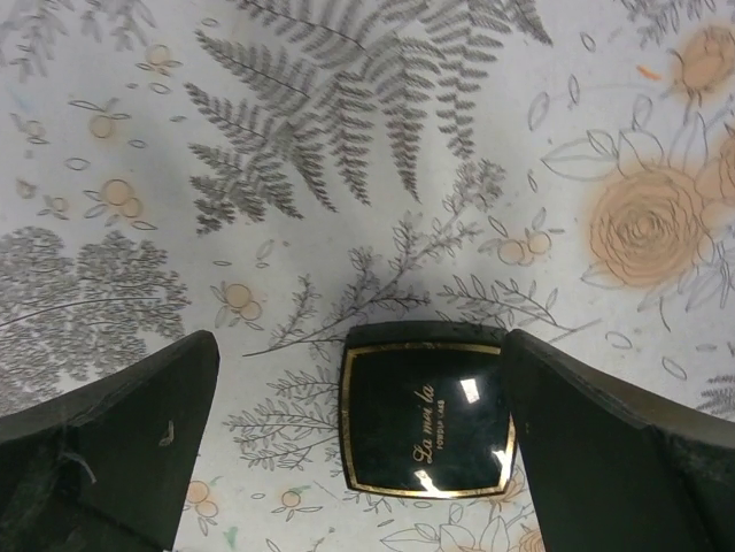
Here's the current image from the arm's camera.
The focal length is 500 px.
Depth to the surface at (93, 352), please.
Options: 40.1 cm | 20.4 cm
20.4 cm
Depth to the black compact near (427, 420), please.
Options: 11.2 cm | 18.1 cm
18.1 cm
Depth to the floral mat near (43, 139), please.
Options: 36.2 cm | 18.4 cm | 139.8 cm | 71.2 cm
18.4 cm
